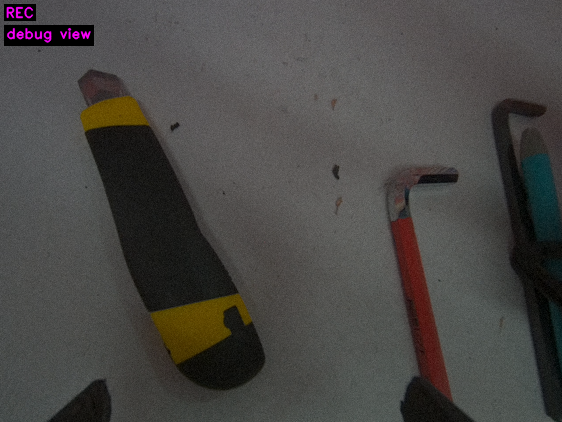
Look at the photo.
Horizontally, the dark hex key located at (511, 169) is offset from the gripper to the right.
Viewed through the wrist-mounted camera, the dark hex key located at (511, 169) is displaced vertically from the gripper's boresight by 3.1 centimetres up.
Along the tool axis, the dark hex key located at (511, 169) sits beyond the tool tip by 13.6 centimetres.
